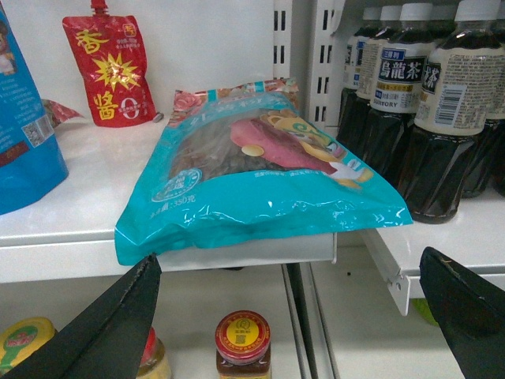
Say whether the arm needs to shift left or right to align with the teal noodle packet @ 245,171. That's left.
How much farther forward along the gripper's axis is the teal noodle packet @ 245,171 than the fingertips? That'd be 14.6 cm.
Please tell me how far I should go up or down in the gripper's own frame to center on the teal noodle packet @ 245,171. Go 3.7 cm down.
